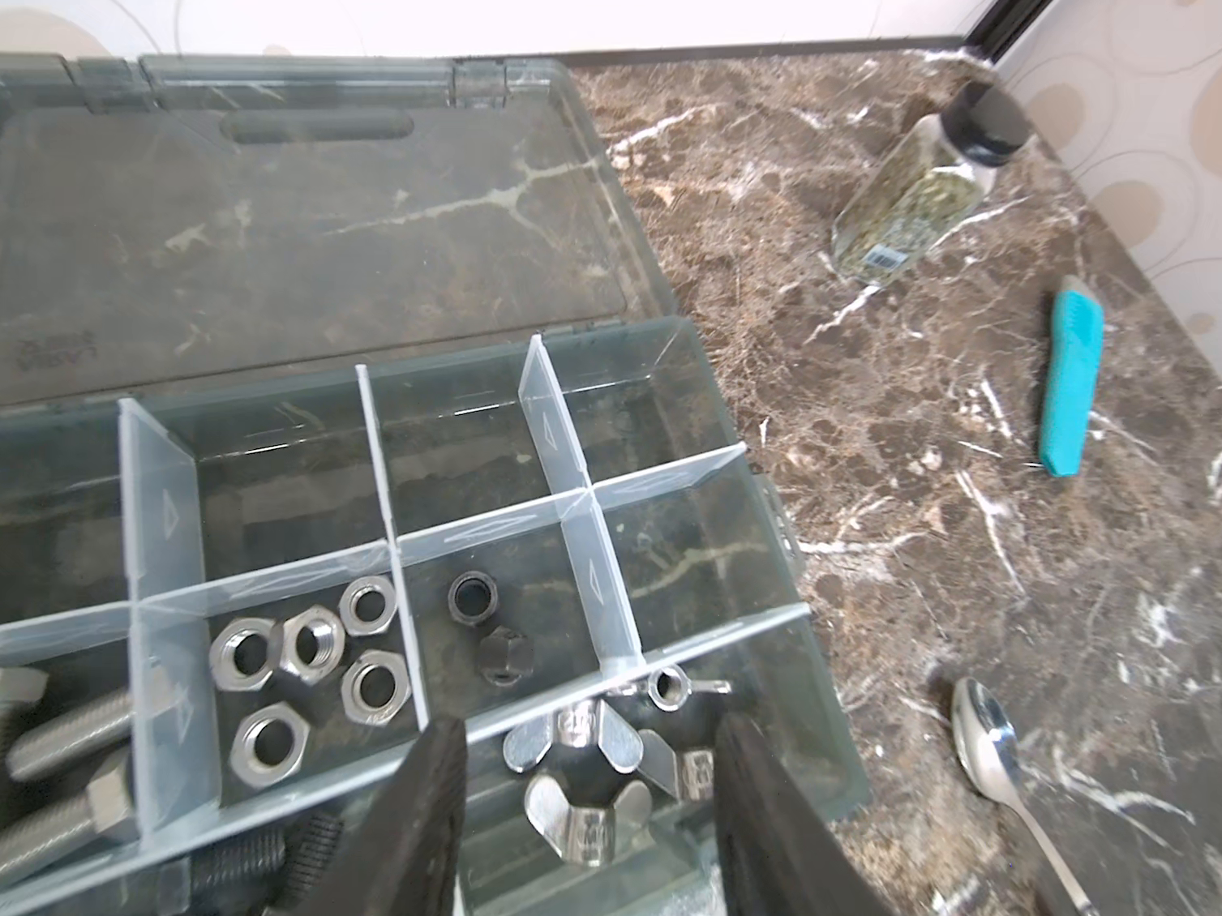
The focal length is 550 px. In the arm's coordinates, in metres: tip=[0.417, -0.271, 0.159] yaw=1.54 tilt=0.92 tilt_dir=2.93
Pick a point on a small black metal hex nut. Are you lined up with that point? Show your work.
Small black metal hex nut: at (506, 653)
Going straight down, the gripper lands at: (520, 733)
Error right in the picture ≈ -0.001 m
Error up in the picture ≈ 0.026 m
Picture right, in the arm's axes = (cos(yaw), sin(yaw)) = (cos(1.54), sin(1.54)) = (0.031, 1.000)
Picture up, in the arm's axes = (-sin(yaw), cos(yaw)) = (-1.000, 0.031)
Move = error right × picture right + error up × picture up = -0.001 × (0.031, 1.000) + 0.026 × (-1.000, 0.031) = (-0.026, 0.000) m
Goal = tip + move = (0.417, -0.271) + (-0.026, 0.000) = (0.391, -0.271) m
Length of the move = √((-0.026)² + 0.000²) = 0.026 m
Lined up (within 0.02 m)? 0.026 ≥ 0.02, so no
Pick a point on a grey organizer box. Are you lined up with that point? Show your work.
Grey organizer box: at (62, 535)
Going straight down, the gripper lands at: (520, 733)
Error right in the picture ≈ -0.170 m
Error up in the picture ≈ 0.065 m
Picture right, in the arm's axes = (cos(yaw), sin(yaw)) = (cos(1.54), sin(1.54)) = (0.031, 1.000)
Picture up, in the arm's axes = (-sin(yaw), cos(yaw)) = (-1.000, 0.031)
Move = error right × picture right + error up × picture up = -0.170 × (0.031, 1.000) + 0.065 × (-1.000, 0.031) = (-0.070, -0.168) m
Goal = tip + move = (0.417, -0.271) + (-0.070, -0.168) = (0.347, -0.439) m
Length of the move = √((-0.070)² + (-0.168)²) = 0.182 m
Lined up (within 0.02 m)? 0.182 ≥ 0.02, so no
